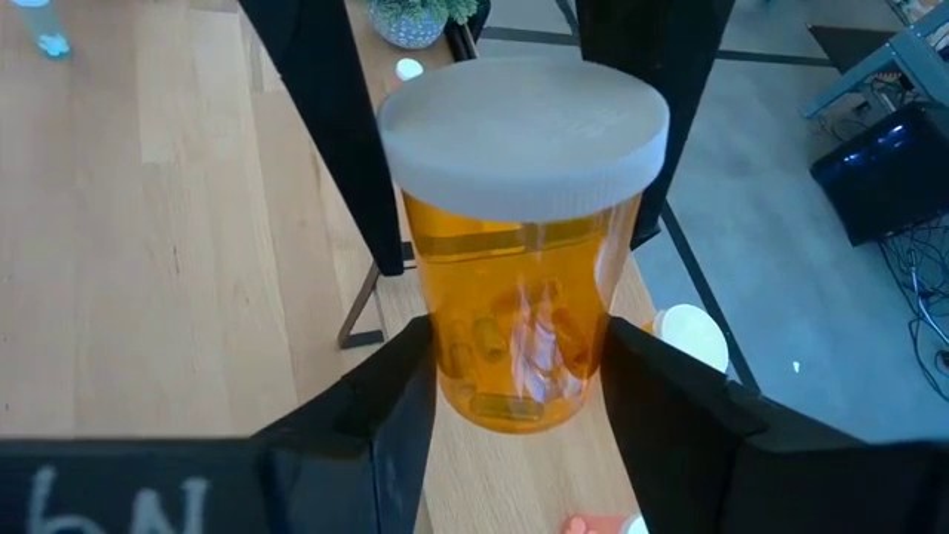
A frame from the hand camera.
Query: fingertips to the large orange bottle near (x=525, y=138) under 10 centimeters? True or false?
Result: true
